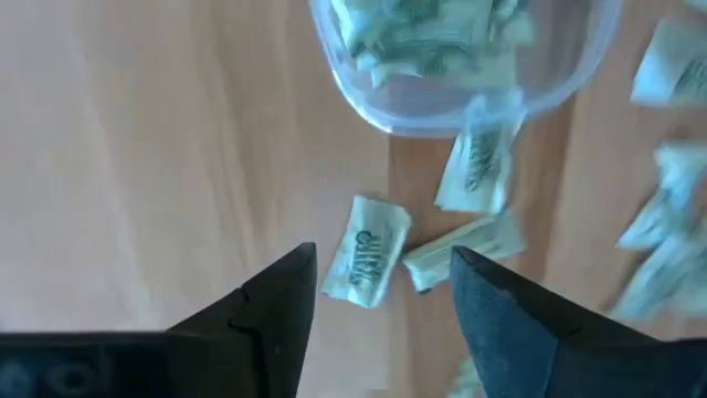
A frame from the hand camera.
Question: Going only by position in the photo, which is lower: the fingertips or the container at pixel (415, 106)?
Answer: the fingertips

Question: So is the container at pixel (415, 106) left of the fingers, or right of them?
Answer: right

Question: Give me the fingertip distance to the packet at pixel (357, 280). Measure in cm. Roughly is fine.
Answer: 8 centimeters

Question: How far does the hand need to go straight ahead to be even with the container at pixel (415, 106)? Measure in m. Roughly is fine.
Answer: 0.07 meters

